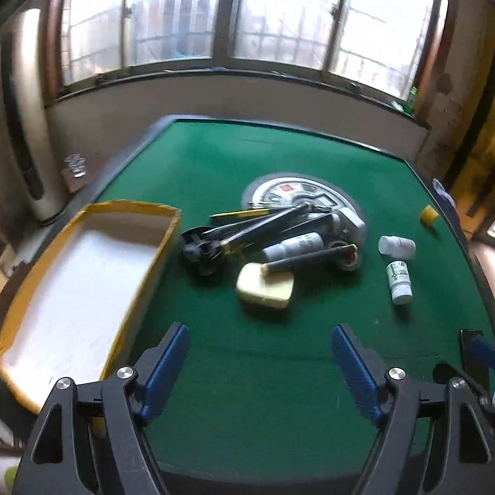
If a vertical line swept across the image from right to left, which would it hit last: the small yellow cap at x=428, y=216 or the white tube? The white tube
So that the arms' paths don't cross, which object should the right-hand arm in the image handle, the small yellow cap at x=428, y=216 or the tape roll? The small yellow cap
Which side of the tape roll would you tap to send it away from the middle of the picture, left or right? Left
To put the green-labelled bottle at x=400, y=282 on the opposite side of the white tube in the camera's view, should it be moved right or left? Left
